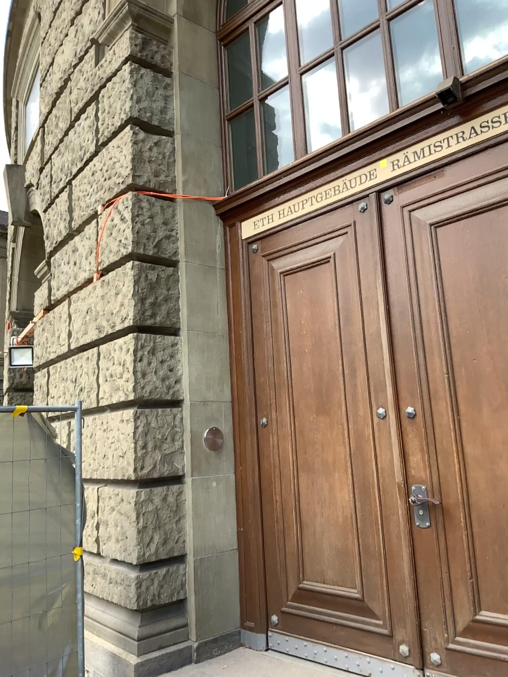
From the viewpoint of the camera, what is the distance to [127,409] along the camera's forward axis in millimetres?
3803

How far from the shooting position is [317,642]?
3.41 metres

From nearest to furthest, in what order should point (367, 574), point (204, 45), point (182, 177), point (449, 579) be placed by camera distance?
1. point (449, 579)
2. point (367, 574)
3. point (182, 177)
4. point (204, 45)

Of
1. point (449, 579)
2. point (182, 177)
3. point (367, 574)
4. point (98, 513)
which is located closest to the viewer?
point (449, 579)

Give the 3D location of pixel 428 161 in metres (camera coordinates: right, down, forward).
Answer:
(0.98, -0.99, 3.18)

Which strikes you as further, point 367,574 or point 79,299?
point 79,299

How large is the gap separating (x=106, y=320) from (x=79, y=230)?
102 cm

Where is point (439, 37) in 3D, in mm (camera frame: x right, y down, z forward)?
(1038, -1689, 3189)

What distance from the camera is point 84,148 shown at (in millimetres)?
4820

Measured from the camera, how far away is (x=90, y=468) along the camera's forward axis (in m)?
4.02

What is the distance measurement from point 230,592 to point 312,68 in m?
3.66

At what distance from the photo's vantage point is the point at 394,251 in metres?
3.32

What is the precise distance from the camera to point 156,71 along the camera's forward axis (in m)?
4.21

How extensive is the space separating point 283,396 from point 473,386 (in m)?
1.31

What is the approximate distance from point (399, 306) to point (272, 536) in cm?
174

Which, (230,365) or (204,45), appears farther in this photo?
(204,45)

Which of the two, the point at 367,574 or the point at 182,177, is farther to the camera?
the point at 182,177

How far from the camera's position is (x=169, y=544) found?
3713 millimetres

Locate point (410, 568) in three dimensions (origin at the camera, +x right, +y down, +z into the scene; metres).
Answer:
(0.84, 1.26, 3.06)

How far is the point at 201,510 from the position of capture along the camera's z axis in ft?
12.7

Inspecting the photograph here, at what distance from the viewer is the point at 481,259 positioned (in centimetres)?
293

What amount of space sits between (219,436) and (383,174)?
2082mm

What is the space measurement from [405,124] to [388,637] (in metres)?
2.89
